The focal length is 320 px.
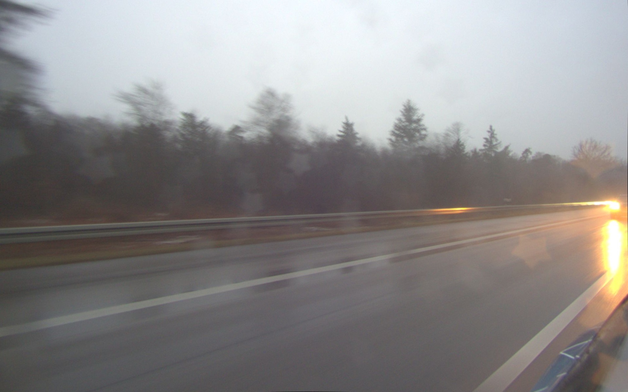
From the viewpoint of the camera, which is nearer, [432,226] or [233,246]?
[233,246]

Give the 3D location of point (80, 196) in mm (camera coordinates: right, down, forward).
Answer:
(-23103, 393, 32740)

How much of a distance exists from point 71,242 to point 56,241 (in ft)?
0.90

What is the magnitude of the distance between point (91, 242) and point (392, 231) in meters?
10.3

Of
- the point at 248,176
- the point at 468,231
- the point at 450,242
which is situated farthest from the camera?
the point at 248,176

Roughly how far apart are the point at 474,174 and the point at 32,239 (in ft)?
155

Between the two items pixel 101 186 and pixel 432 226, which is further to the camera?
pixel 101 186

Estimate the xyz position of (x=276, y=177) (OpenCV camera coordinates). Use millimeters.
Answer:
(-3382, -1436, 33230)

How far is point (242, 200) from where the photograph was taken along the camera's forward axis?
3909 centimetres

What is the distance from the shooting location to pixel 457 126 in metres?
60.4

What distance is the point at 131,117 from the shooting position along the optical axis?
4690cm

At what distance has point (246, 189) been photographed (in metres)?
35.3

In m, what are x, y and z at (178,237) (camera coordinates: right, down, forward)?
(-8.13, 2.68, 20.11)

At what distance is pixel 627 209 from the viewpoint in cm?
2215

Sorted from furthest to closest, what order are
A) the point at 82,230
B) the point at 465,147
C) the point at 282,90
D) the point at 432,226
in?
the point at 465,147, the point at 432,226, the point at 82,230, the point at 282,90

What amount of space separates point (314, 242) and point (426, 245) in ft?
10.8

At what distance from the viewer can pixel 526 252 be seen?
847 cm

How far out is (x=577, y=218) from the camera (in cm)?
2098

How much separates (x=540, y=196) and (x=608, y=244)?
72.6m

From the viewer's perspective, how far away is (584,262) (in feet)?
23.7

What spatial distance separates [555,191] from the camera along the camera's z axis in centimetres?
6946

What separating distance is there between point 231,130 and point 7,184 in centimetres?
6805

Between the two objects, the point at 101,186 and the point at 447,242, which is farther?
the point at 101,186
